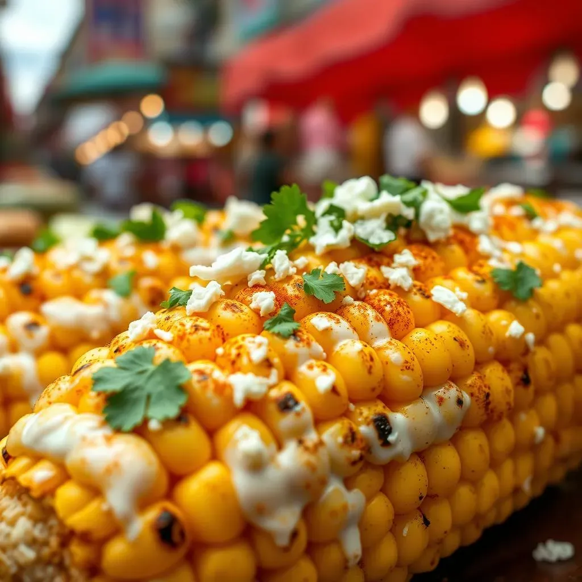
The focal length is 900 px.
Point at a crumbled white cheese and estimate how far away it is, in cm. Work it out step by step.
Pixel: (229, 266)
Endpoints: (190, 275), (264, 257)
Size in pixels = sqrt((264 - 190)^2 + (275 - 257)^2) = 76 px
Real size ≈ 1.4 cm
Depth = focal length * real size / size in pixels = 900 * 1.4 / 76 = 16.6 cm
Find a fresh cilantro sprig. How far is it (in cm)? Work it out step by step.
Pixel: (141, 389)
Endpoints: (94, 391), (189, 378)
Size in pixels = sqrt((189 - 94)^2 + (391 - 378)^2) = 96 px
Real size ≈ 1.6 cm
Depth = focal length * real size / size in pixels = 900 * 1.6 / 96 = 15.0 cm
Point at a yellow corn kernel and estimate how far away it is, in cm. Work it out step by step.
Pixel: (210, 504)
Endpoints: (198, 470), (224, 542)
Size in pixels = sqrt((224 - 198)^2 + (542 - 470)^2) = 77 px
Real size ≈ 1.2 cm
Depth = focal length * real size / size in pixels = 900 * 1.2 / 77 = 14.0 cm
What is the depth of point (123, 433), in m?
0.14
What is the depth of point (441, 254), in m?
0.20
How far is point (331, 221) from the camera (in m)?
0.19
